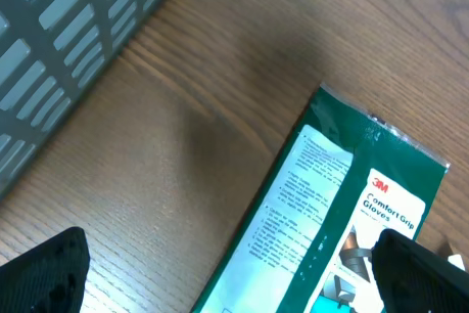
With respect to the gripper tips, the lateral displacement of the green packet is 10 cm right.
Counting only the direction the gripper points, the green packet is ahead of the jaw tips by 16 cm.
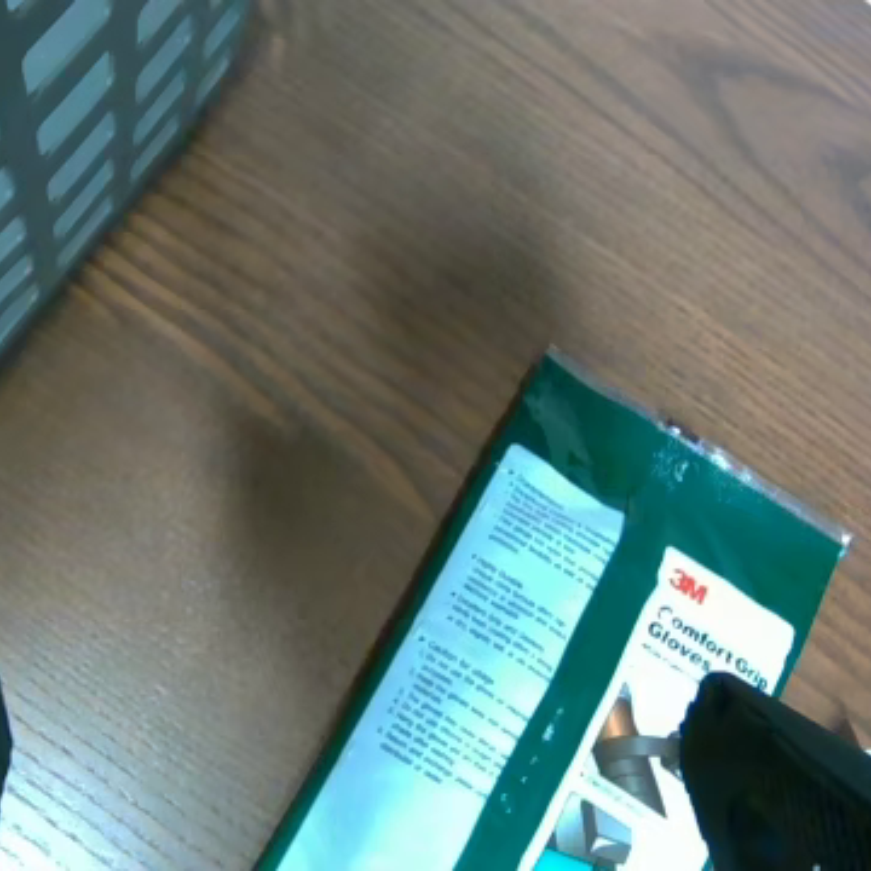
With respect to the gripper tips, the lateral displacement of the green packet is 10 cm right.
Counting only the direction the gripper points, the green packet is ahead of the jaw tips by 16 cm.
